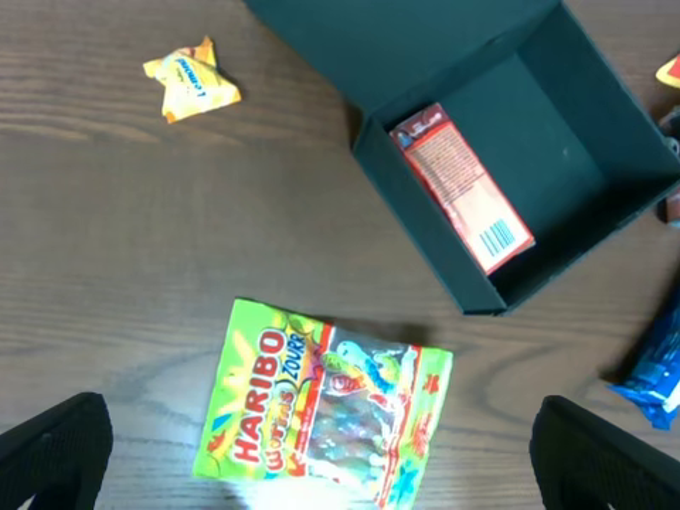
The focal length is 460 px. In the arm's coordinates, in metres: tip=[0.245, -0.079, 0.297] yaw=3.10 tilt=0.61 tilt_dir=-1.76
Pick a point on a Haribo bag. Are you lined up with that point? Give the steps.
Haribo bag: at (285, 411)
Where the gripper would land if lowered straight down: (280, 345)
Gap right in the image: about 0.005 m
Gap up in the image: about -0.050 m
Image right, in the arm's axes = (cos(yaw), sin(yaw)) = (cos(3.10), sin(3.10)) = (-0.999, 0.042)
Image up, in the arm's axes = (-sin(yaw), cos(yaw)) = (-0.042, -0.999)
Move = gap right * image right + gap up * image up = 0.005 * (-0.999, 0.042) + (-0.050) * (-0.042, -0.999) = (-0.003, 0.050) m
Goal = tip + move = (0.245, -0.079) + (-0.003, 0.050) = (0.242, -0.029) m
Distance to move = sqrt((-0.003)^2 + 0.050^2) = 0.050 m
Lined up (within 0.02 m)? 0.050 >= 0.02, so no
